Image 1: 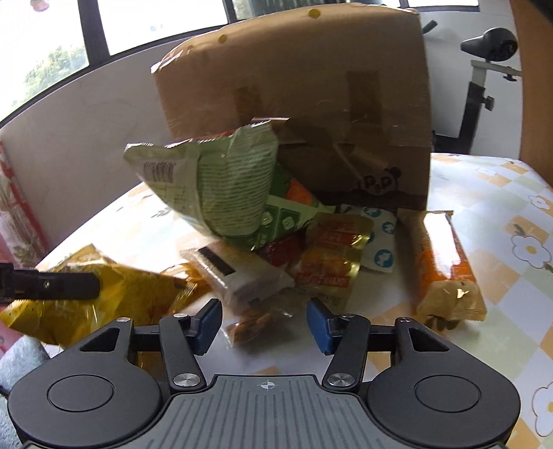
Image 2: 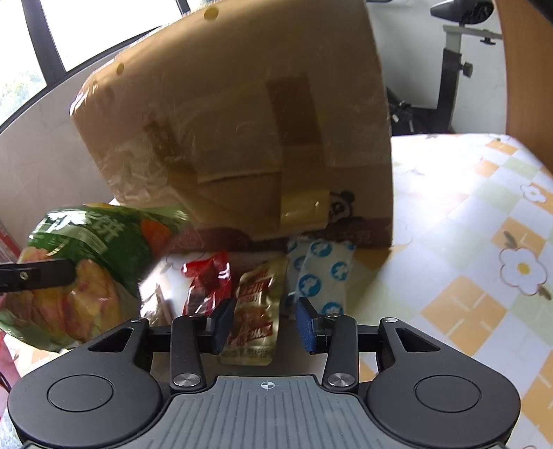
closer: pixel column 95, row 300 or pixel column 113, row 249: pixel column 95, row 300
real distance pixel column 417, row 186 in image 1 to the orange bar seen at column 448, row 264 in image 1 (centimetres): 10.5
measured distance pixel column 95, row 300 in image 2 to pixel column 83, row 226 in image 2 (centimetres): 5.9
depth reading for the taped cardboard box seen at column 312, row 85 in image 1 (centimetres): 22.7
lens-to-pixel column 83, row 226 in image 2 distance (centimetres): 15.8
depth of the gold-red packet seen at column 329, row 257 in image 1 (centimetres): 22.8
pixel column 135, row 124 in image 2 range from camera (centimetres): 20.4
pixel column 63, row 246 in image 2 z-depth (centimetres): 14.4
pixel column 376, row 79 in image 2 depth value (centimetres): 14.8
